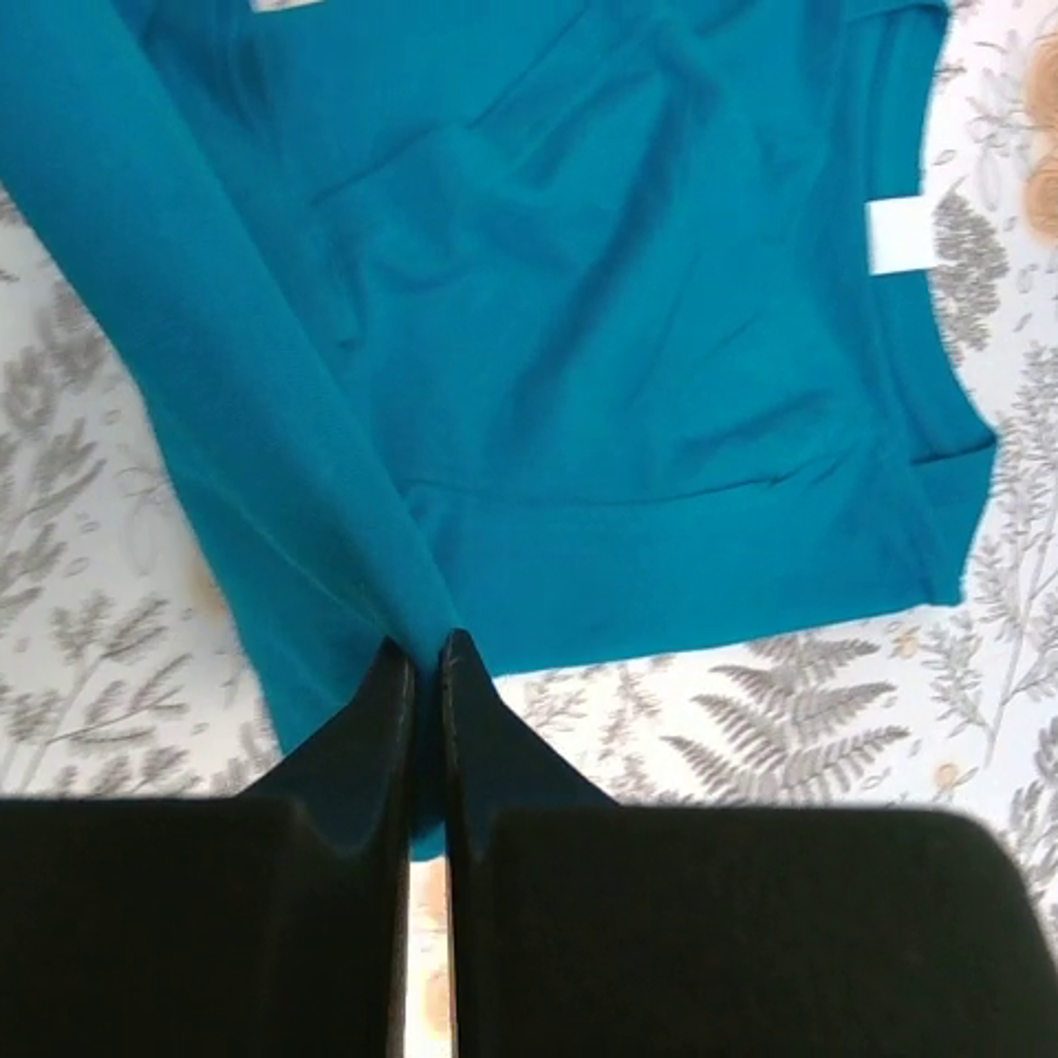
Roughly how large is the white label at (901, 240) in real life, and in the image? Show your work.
Actual span ≈ 2.5 cm
Opposite edges: (897, 200), (904, 270)
Span in pixels = √((904 - 897)² + (270 - 200)²) = 70 px
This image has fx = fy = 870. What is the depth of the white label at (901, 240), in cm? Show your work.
Distance = focal length × actual span / span in pixels = 870 × 2.5 / 70 = 31.1 cm
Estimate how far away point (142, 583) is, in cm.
27.1
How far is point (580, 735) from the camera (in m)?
0.305
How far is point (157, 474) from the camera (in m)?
0.269
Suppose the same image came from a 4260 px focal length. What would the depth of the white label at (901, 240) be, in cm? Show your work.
Distance = focal length × actual span / span in pixels = 4260 × 2.5 / 70 = 152.1 cm
